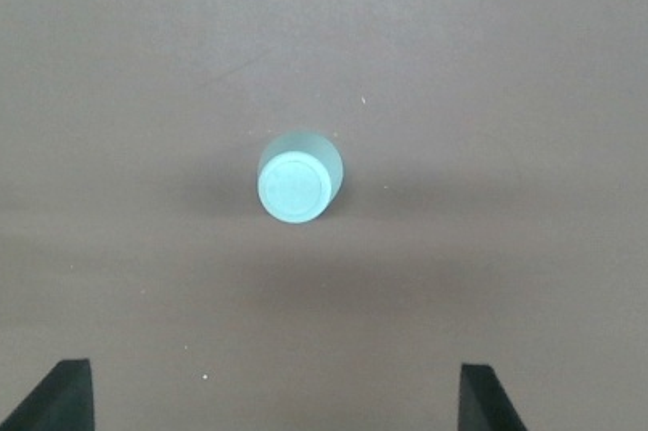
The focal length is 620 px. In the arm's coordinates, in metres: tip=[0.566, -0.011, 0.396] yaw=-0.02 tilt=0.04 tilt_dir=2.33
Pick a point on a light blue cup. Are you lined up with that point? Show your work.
Light blue cup: pixel (299, 164)
Where the gripper would land: (316, 192)
Error right in the picture ~ -0.012 m
Error up in the picture ~ 0.022 m
Picture right, in the arm's axes = (cos(yaw), sin(yaw)) = (cos(-0.02), sin(-0.02)) = (1.000, -0.020)
Picture up, in the arm's axes = (-sin(yaw), cos(yaw)) = (0.020, 1.000)
Move = error right * picture right + error up * picture up = -0.012 * (1.000, -0.020) + 0.022 * (0.020, 1.000) = (-0.012, 0.022) m
New position = tip + move = (0.566, -0.011) + (-0.012, 0.022) = (0.554, 0.011) m
Length of the move = sqrt((-0.012)**2 + 0.022**2) = 0.025 m
Lined up (within 0.02 m)? 0.025 >= 0.02, so no
